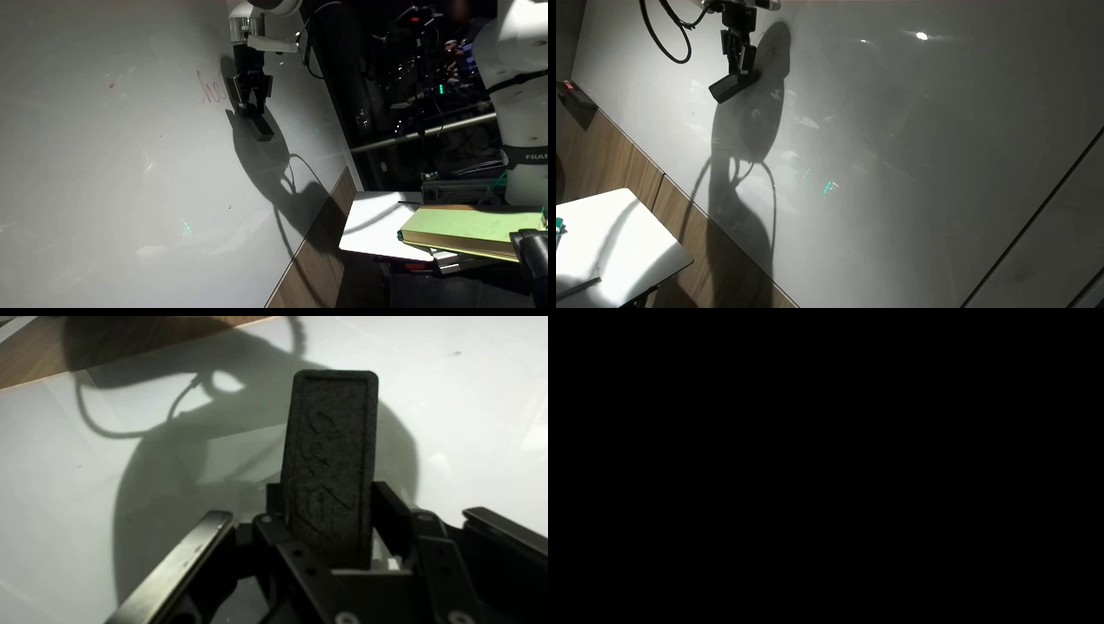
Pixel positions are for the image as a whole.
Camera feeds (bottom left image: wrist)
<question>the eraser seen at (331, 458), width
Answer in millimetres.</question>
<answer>48 millimetres.</answer>
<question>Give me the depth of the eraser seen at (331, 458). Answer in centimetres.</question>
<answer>16.7 centimetres.</answer>
